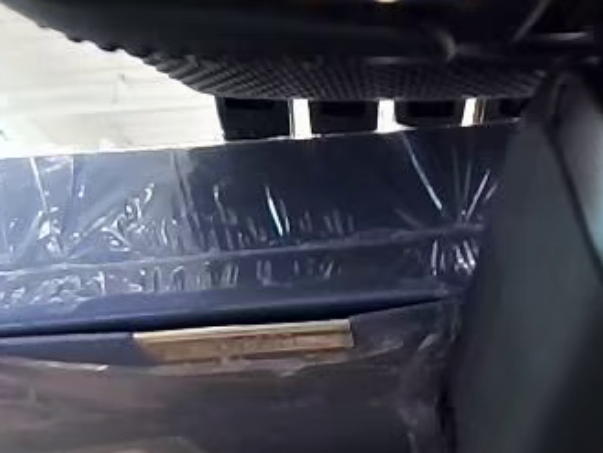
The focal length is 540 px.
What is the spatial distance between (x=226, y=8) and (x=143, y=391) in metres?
0.07

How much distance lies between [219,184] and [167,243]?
0.01 meters

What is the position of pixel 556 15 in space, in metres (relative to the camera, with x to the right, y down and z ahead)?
(0.023, -0.019, 0.047)

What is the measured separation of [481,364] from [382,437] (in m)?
0.05

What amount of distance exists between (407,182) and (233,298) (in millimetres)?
30

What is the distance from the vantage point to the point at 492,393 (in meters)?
0.06

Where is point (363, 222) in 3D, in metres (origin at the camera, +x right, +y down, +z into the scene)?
(0.009, 0.000, 0.079)

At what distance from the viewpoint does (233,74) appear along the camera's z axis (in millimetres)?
66

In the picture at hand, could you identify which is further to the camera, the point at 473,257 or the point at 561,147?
the point at 473,257

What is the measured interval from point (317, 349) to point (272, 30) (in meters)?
0.05

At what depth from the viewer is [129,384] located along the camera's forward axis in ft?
0.30

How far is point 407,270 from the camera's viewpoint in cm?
7.4

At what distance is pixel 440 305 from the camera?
7.1cm

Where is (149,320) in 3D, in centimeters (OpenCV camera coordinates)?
(-2.0, 1.3, 7.8)

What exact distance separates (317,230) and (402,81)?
0.03m

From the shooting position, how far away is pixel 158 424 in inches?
4.06

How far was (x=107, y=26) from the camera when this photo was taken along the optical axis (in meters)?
0.06

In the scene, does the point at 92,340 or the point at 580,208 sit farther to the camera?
the point at 92,340

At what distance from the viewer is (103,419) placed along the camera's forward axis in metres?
0.10

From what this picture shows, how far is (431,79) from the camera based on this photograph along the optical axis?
0.06 metres
